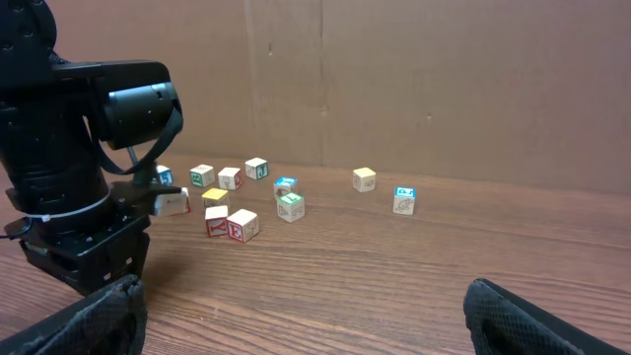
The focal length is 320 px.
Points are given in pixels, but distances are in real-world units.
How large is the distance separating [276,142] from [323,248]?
12.23 inches

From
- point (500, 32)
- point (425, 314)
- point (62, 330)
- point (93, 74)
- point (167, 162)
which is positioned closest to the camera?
point (62, 330)

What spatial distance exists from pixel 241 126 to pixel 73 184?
0.447m

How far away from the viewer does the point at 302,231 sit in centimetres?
44.7

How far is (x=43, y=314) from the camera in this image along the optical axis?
1.063ft

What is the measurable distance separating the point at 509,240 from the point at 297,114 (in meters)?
0.408

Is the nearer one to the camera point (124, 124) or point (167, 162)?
point (124, 124)

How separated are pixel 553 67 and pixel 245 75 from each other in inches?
20.18

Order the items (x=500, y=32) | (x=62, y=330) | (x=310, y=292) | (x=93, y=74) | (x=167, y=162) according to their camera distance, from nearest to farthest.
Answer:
1. (x=62, y=330)
2. (x=93, y=74)
3. (x=310, y=292)
4. (x=500, y=32)
5. (x=167, y=162)

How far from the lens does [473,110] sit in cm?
52.9

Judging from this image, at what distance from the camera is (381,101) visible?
565 mm

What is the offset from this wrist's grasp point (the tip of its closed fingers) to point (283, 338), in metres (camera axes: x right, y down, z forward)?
(-0.027, 0.114, 0.197)

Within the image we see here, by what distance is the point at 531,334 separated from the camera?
6.7cm

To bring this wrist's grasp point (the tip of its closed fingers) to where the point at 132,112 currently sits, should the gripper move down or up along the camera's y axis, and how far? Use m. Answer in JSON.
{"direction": "up", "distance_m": 0.084}

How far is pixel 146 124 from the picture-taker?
258 mm

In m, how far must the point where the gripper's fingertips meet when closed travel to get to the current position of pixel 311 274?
0.283

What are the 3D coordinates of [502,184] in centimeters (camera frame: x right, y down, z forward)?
(33.3, 1.5, 55.8)

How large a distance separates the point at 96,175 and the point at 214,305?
6.67 inches

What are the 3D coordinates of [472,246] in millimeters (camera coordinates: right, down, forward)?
(205, 89, 407)

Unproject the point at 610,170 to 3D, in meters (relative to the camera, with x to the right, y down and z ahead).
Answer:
(0.478, -0.010, 0.508)

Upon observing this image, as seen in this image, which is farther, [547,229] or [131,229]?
[547,229]

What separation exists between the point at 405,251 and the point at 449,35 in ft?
1.123

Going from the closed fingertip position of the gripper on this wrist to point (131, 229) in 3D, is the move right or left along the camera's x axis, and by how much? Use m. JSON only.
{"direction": "left", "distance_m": 0.154}

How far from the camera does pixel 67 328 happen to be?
0.065 metres

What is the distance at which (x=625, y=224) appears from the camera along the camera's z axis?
1.450 feet

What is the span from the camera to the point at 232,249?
412 millimetres

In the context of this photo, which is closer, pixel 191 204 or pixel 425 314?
pixel 425 314
